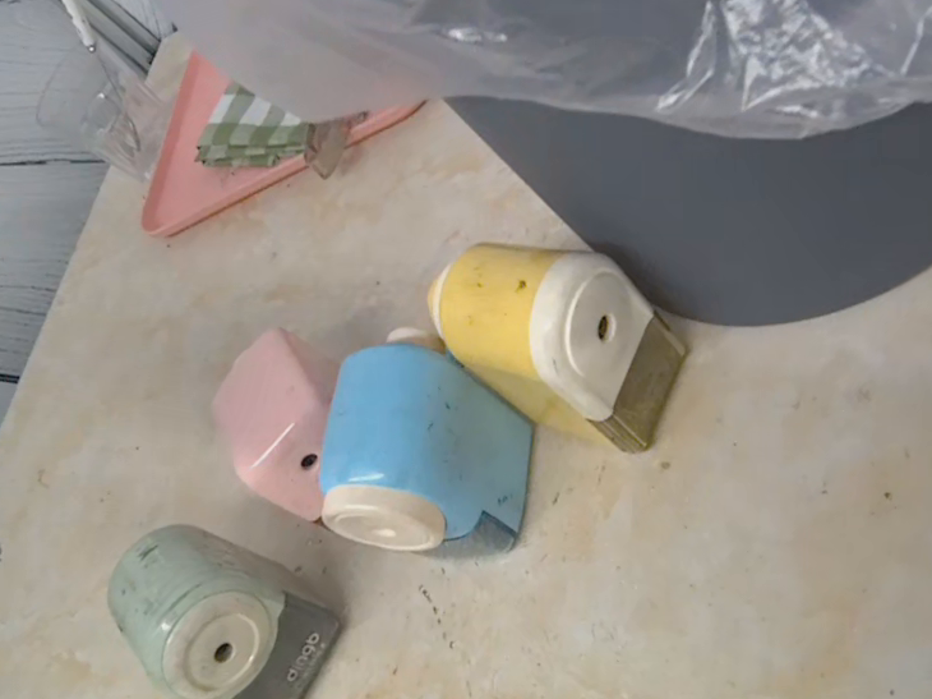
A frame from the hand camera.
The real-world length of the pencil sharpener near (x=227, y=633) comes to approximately 9.9 cm.
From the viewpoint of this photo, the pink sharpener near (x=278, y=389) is 37.3 cm away.
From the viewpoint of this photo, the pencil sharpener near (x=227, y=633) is 35.5 cm away.
